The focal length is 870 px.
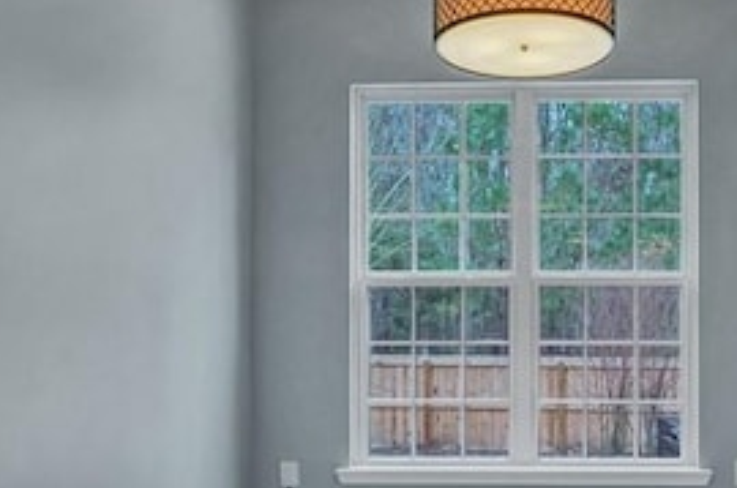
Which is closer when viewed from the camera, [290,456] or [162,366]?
[162,366]

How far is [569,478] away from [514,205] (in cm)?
130

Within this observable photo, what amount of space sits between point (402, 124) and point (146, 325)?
167cm

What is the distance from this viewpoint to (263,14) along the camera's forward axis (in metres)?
4.35

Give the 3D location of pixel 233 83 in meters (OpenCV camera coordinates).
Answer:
(-0.56, -0.69, 4.05)

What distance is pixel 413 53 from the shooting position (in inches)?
164

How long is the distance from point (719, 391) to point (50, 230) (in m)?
2.82

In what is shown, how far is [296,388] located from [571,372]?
1299 mm

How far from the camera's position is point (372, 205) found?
426cm

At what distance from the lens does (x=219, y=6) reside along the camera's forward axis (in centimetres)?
393

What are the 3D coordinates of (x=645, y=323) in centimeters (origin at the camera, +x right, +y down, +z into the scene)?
(131, 37, 396)

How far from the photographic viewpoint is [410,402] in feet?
13.6

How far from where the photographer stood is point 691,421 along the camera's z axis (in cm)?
384

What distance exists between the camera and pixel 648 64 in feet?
13.0

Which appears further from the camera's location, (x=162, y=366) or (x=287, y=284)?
(x=287, y=284)

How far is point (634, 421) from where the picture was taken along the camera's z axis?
393 centimetres

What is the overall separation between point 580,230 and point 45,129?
7.74 feet

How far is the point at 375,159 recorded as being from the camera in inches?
168

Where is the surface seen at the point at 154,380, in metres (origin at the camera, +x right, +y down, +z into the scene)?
(-0.72, 0.48, 3.19)

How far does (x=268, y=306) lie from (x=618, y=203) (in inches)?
67.5

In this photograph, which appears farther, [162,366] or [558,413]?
[558,413]
